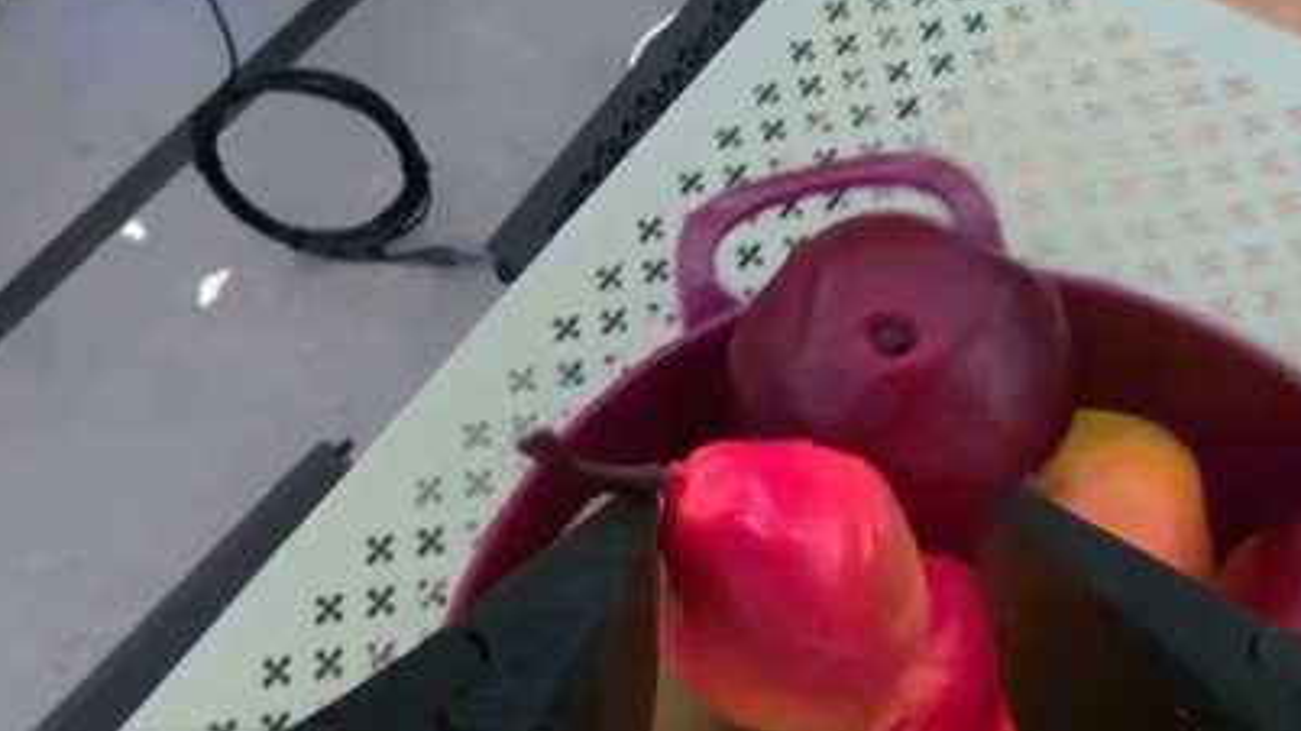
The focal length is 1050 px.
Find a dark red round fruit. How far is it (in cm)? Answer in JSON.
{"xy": [904, 363], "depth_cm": 12.1}
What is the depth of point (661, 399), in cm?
16.2
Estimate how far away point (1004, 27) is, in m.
0.267
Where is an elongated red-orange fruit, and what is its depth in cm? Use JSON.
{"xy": [800, 596], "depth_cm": 10.2}
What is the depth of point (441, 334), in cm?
137.8
